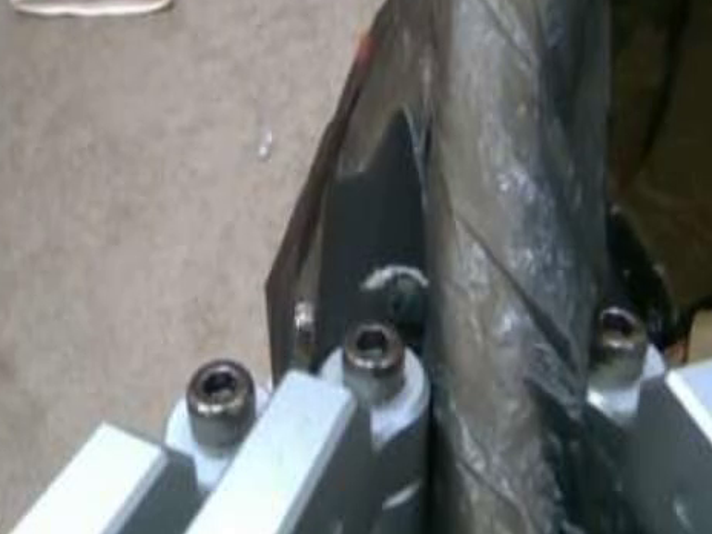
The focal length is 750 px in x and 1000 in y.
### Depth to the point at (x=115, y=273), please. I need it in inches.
Approximately 22.9 inches.

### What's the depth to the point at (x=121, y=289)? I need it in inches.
Its depth is about 22.7 inches.

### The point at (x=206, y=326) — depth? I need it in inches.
About 22.0 inches from the camera.

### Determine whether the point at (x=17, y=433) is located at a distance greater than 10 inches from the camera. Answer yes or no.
Yes.

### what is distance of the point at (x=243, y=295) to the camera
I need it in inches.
The camera is 22.5 inches from the point at (x=243, y=295).

